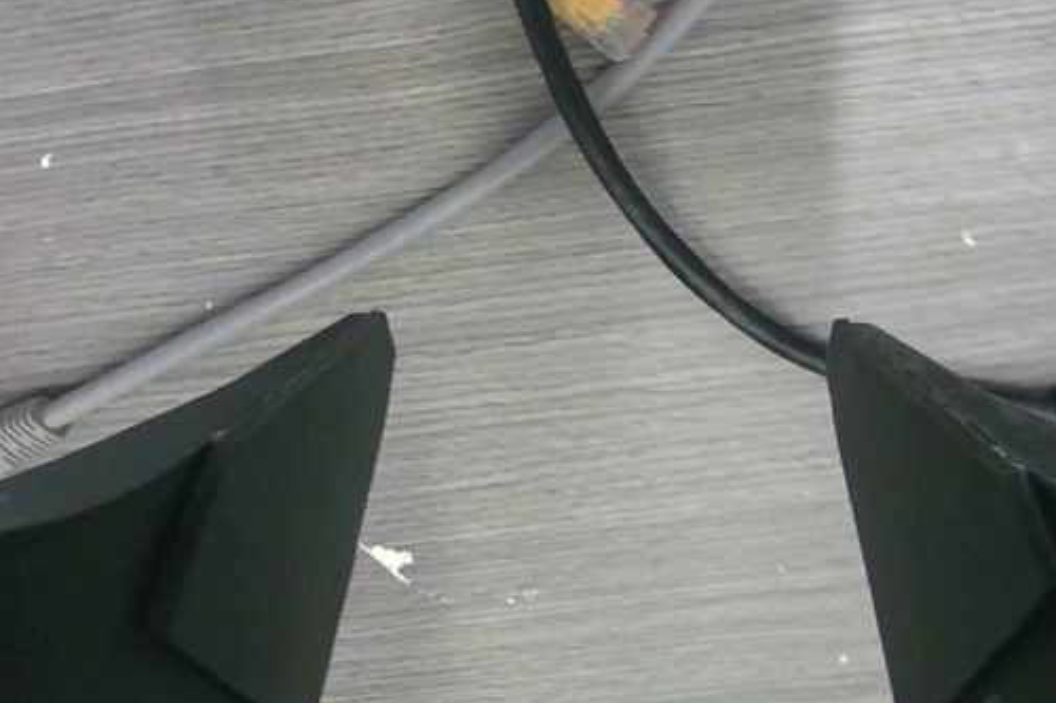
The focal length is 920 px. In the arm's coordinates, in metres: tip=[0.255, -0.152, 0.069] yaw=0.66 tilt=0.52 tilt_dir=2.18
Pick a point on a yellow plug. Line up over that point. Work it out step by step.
Yellow plug: at (600, 15)
Going straight down, the gripper lands at: (600, 217)
Error right in the image: about 0.001 m
Error up in the image: about 0.046 m
Image right, in the arm's axes = (cos(yaw), sin(yaw)) = (cos(0.66), sin(0.66)) = (0.790, 0.613)
Image up, in the arm's axes = (-sin(yaw), cos(yaw)) = (-0.613, 0.790)
Move = error right * image right + error up * image up = 0.001 * (0.790, 0.613) + 0.046 * (-0.613, 0.790) = (-0.027, 0.037) m
Target = tip + move = (0.255, -0.152) + (-0.027, 0.037) = (0.228, -0.115) m
Distance to move = sqrt((-0.027)^2 + 0.037^2) = 0.046 m
Already lined up (within 0.02 m)? 0.046 >= 0.02, so no
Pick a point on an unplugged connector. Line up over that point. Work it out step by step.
Unplugged connector: at (5, 438)
Going straight down, the gripper lands at: (600, 217)
Error right in the image: about -0.140 m
Error up in the image: about -0.051 m
Image right, in the arm's axes = (cos(yaw), sin(yaw)) = (cos(0.66), sin(0.66)) = (0.790, 0.613)
Image up, in the arm's axes = (-sin(yaw), cos(yaw)) = (-0.613, 0.790)
Move = error right * image right + error up * image up = -0.140 * (0.790, 0.613) + (-0.051) * (-0.613, 0.790) = (-0.079, -0.126) m
Target = tip + move = (0.255, -0.152) + (-0.079, -0.126) = (0.176, -0.278) m
Distance to move = sqrt((-0.079)^2 + (-0.126)^2) = 0.149 m
Already lined up (within 0.02 m)? 0.149 >= 0.02, so no
